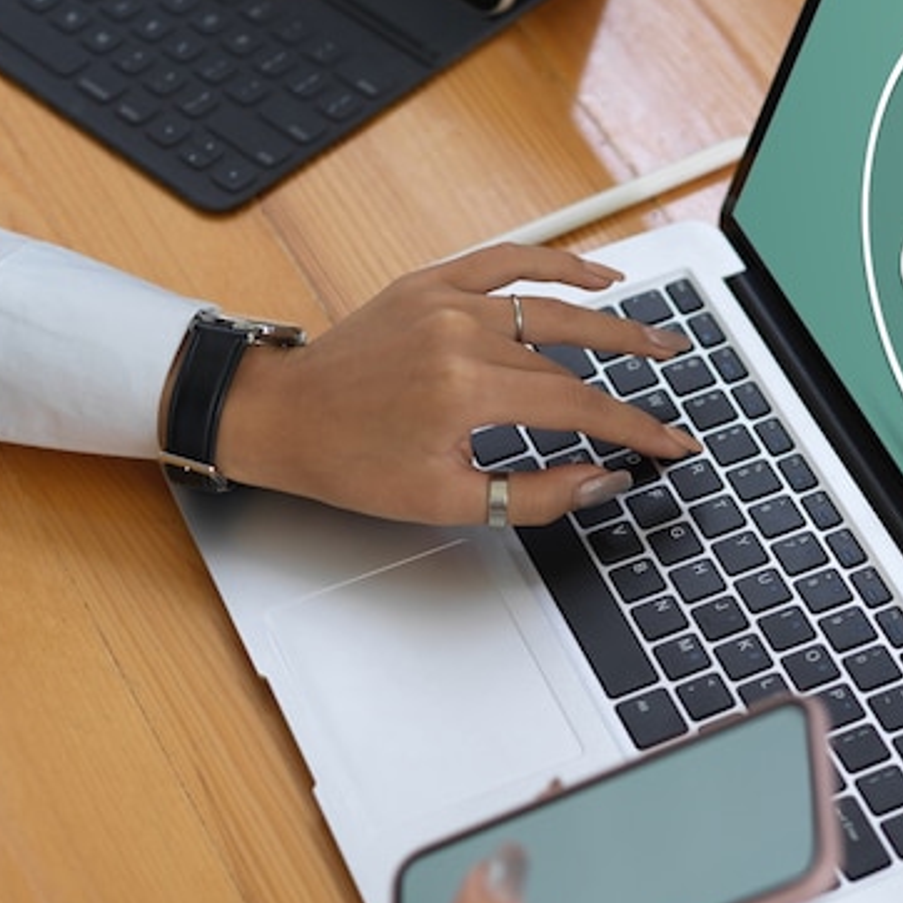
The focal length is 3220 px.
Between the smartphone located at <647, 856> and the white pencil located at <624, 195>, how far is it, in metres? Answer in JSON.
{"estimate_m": 0.391}
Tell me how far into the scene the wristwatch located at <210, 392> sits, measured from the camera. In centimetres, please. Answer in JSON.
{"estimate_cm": 112.1}
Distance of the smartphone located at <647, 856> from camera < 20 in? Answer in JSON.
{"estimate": false}
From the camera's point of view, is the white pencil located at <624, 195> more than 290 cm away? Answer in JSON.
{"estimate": false}
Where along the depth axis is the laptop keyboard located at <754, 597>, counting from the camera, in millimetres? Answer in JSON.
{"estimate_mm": 1091}
